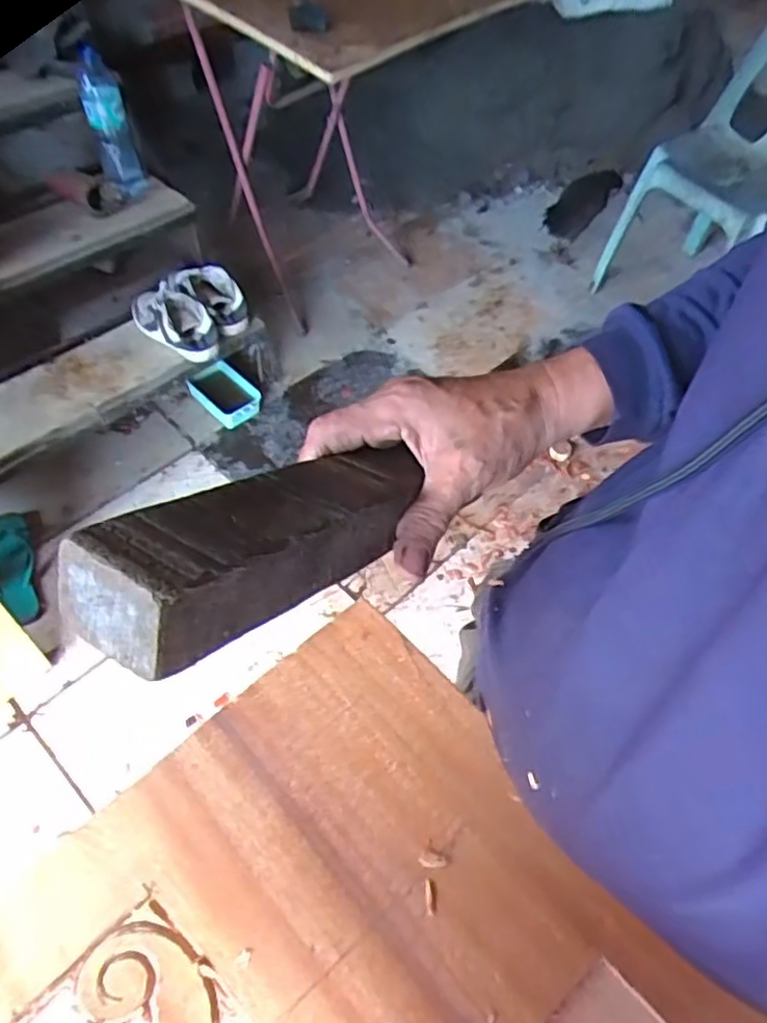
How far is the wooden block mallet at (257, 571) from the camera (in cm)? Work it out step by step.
Edges: (60, 608), (423, 479)
Actual size: about 17.8 cm
Size in the image = sqrt((423 - 60)^2 + (608 - 479)^2) = 385 px
Focal length: about 680 px
Depth = focal length * actual size / size in the image = 680 * 17.8 / 385 = 31.4 cm
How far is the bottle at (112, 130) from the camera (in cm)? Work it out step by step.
Edges: (86, 45), (132, 198)
Actual size: about 31.7 cm
Size in the image = sqrt((132 - 86)^2 + (198 - 45)^2) = 160 px
Depth = focal length * actual size / size in the image = 680 * 31.7 / 160 = 134.7 cm
